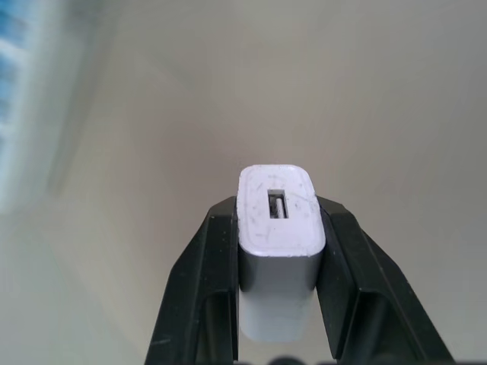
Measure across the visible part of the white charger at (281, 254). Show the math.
True size: about 6.0 cm
Opposite edges: (279, 165), (283, 341)
Size in pixels = sqrt((283 - 279)^2 + (341 - 165)^2) = 176 px
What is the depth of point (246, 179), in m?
0.095
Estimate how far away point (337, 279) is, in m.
0.069
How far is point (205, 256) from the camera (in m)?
0.068
